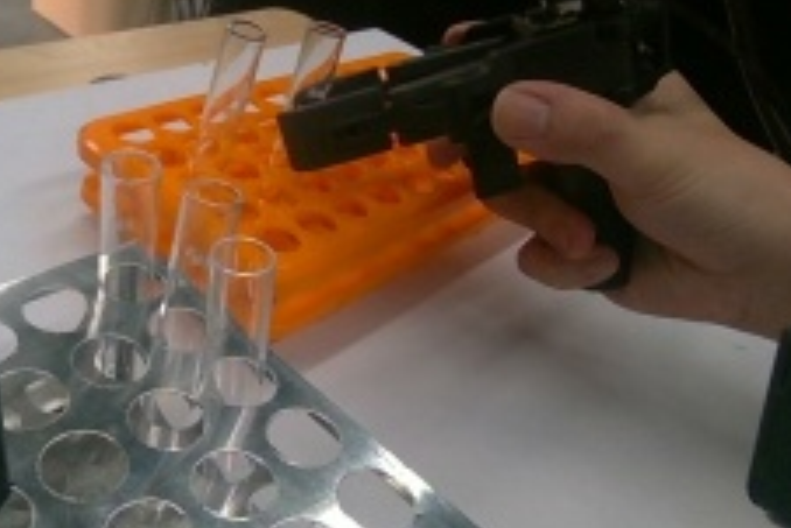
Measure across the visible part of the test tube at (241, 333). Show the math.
Actual size ≈ 4.3 cm
Endpoints: (241, 236), (241, 403)
Size in the image = 403 - 236 = 167 px
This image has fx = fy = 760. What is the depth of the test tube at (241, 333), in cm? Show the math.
Distance from the camera = focal length * actual size / size in the image = 760 * 4.3 / 167 = 19.6 cm
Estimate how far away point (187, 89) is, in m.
0.484
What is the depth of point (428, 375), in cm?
32.5
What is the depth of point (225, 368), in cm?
19.7
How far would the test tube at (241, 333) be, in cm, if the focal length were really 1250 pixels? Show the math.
Distance from the camera = focal length * actual size / size in the image = 1250 * 4.3 / 167 = 32.2 cm
